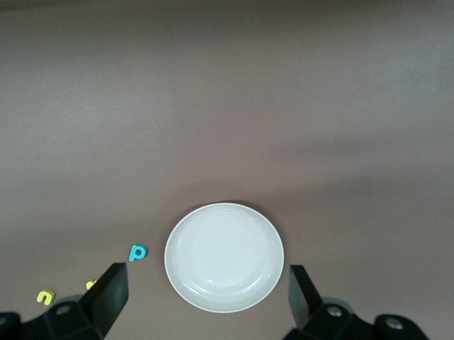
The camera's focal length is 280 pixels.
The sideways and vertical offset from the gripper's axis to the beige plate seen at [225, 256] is 7mm right and 124mm down.
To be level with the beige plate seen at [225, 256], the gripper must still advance 299mm.
